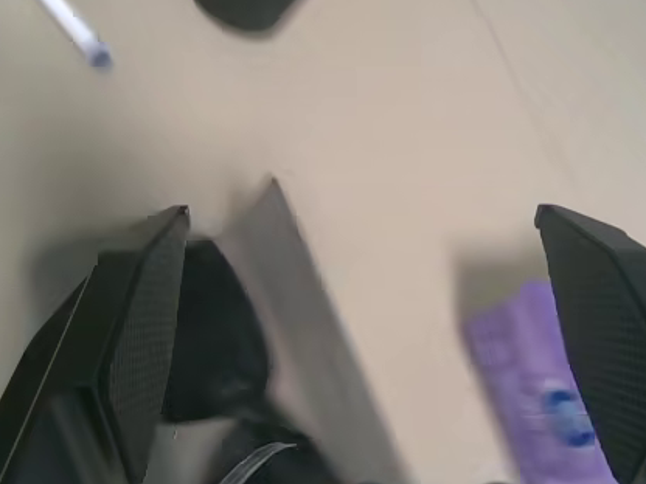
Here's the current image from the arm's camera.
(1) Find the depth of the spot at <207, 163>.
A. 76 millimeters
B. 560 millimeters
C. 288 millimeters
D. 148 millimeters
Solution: C
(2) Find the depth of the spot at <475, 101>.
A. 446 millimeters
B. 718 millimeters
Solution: A
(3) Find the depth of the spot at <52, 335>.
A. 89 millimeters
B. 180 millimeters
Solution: A
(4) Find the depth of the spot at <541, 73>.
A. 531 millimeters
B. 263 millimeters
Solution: A
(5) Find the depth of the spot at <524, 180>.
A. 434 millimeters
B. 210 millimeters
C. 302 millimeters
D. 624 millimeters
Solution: A
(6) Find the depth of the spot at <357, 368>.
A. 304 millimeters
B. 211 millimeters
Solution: B
